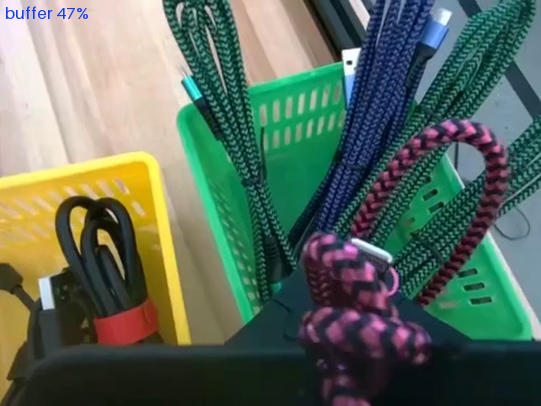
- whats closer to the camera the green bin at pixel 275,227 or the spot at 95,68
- When the green bin at pixel 275,227 and the spot at 95,68 are compared by distance to the camera, the closer is the green bin at pixel 275,227.
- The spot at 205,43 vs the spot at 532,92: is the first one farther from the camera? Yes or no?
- no
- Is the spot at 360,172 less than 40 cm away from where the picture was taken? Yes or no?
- yes
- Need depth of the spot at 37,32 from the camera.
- The distance from the camera to the spot at 37,32 is 24.4 cm.
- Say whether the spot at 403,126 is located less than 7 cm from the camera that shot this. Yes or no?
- no
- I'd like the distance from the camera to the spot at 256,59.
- From where the picture was taken, the spot at 256,59 is about 24.7 cm away.
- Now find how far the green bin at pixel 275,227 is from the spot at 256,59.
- As the crow flies, the spot at 256,59 to the green bin at pixel 275,227 is 13.7 cm.
